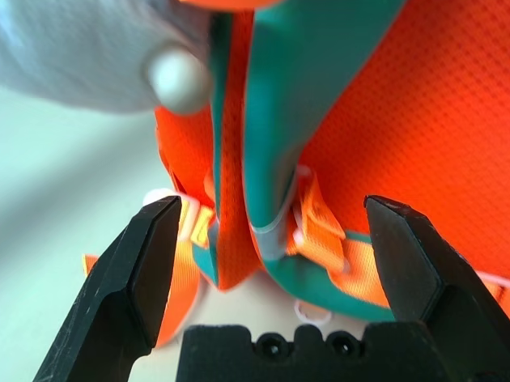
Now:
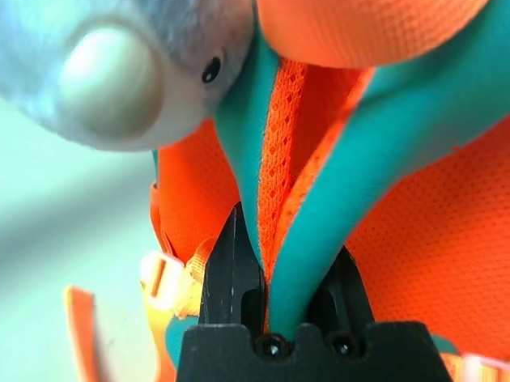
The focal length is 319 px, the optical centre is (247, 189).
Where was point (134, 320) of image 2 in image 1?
hidden
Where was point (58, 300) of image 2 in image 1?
[79, 259]
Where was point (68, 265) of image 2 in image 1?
[86, 228]
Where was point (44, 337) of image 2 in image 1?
[69, 290]
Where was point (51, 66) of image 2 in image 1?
out of view
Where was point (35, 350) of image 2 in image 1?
[62, 302]
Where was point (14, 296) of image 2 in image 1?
[43, 259]
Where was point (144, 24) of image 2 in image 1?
out of view
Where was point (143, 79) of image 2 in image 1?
out of view
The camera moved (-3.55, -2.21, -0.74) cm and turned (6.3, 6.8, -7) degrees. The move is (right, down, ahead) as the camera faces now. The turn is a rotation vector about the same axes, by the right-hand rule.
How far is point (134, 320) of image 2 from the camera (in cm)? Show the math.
Match in image 1: hidden, so can't triangulate
Estimated depth ≈ 25.4 cm
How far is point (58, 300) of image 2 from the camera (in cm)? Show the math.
Match in image 1: (79, 259)
Lens distortion: small
Corrected for the turn = (79, 259) rotated by (-6.3, -6.8, 7) degrees = (11, 278)
Disparity in x = 11 − 58 = -47 px
Pixels from centre = 11 − 247 = -236 px
Depth = (focal length × move right − pixels from centre × move ahead) ÷ disparity = (319 × (-3.55) − (-236) × (-0.74)) ÷ (-47) = (-1132.45 − 174.64) ÷ (-47) = -1307.09 ÷ (-47) = 27.8 cm
